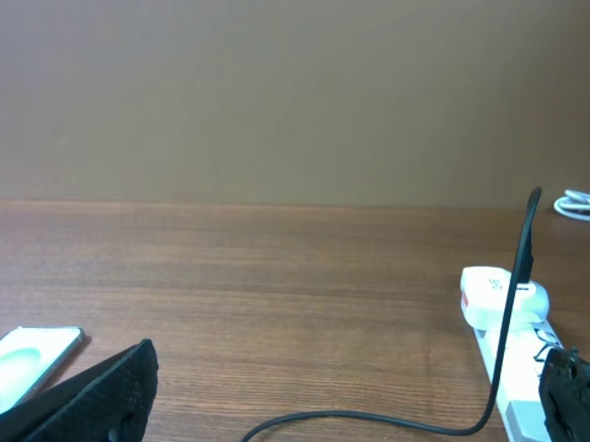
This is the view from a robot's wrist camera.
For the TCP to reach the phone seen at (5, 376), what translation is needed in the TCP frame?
Left by 0.27 m, down by 0.17 m, forward by 0.16 m.
